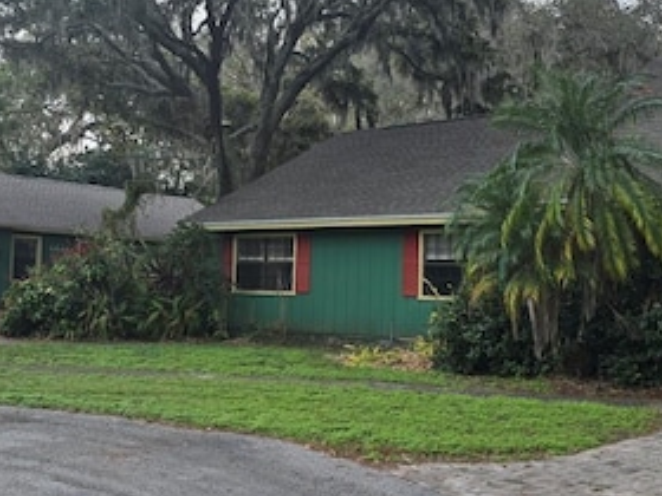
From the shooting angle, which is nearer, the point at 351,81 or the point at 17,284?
the point at 17,284

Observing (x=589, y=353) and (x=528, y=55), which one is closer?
(x=589, y=353)

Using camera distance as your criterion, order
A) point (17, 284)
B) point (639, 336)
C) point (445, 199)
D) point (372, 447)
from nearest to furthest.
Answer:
point (372, 447)
point (639, 336)
point (445, 199)
point (17, 284)

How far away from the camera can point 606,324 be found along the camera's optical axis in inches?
409

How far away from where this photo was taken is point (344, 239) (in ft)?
47.2

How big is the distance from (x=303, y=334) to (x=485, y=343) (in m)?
4.47

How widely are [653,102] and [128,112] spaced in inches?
609

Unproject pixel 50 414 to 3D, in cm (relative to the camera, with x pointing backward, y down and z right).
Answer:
(-778, 147, -247)

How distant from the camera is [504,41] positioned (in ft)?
69.1

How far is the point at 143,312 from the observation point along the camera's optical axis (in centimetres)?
1496

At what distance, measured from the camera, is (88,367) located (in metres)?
11.3

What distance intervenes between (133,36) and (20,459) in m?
14.7

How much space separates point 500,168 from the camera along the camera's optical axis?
1026 cm

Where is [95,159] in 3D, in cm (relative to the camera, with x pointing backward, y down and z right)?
(-3509, -353, -935)

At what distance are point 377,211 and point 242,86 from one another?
14.2 meters

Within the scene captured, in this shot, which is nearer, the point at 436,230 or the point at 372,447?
the point at 372,447

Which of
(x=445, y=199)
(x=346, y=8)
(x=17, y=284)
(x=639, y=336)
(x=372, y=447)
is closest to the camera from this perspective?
(x=372, y=447)

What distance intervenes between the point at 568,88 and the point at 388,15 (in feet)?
33.8

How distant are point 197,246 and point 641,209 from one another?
27.7ft

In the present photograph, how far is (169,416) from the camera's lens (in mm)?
7561

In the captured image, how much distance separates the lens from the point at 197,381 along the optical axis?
1005cm

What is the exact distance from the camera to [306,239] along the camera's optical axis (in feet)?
48.9

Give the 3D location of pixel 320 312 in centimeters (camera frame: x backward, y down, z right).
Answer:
(-1468, 107, -18)
